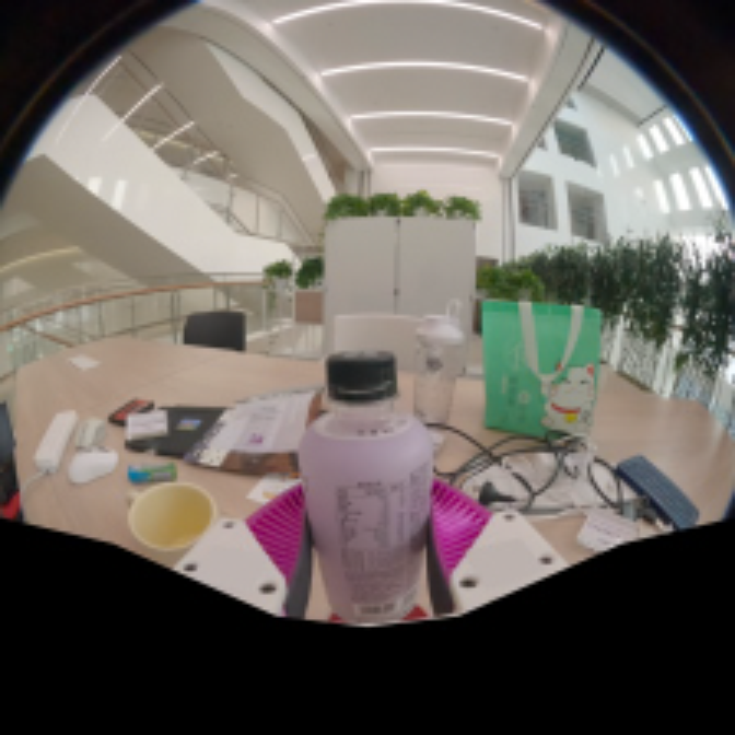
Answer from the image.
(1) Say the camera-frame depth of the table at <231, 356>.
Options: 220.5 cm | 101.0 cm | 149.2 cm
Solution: 101.0 cm
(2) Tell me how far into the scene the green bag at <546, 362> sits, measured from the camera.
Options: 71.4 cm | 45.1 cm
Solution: 45.1 cm
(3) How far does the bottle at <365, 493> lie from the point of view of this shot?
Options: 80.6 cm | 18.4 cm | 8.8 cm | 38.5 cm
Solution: 8.8 cm
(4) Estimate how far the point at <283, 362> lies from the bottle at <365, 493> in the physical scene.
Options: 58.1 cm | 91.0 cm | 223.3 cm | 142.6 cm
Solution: 91.0 cm
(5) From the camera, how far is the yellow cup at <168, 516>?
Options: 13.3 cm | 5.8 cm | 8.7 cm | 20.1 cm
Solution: 20.1 cm
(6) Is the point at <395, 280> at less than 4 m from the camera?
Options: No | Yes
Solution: Yes
